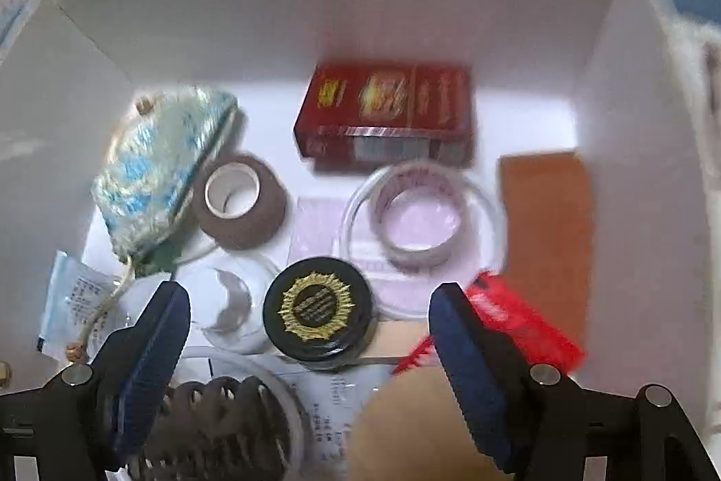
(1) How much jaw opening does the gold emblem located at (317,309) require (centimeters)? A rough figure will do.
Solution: I'd estimate 3 centimeters.
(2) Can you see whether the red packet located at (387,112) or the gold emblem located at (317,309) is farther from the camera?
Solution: The red packet is the farther one.
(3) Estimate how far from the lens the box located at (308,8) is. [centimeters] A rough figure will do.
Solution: It's 21 centimeters away.
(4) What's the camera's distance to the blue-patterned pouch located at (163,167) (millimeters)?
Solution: I'd say 231 millimeters.
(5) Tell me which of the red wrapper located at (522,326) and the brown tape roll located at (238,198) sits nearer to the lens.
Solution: The red wrapper is closer.
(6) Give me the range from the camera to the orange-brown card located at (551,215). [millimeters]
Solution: Around 170 millimeters.
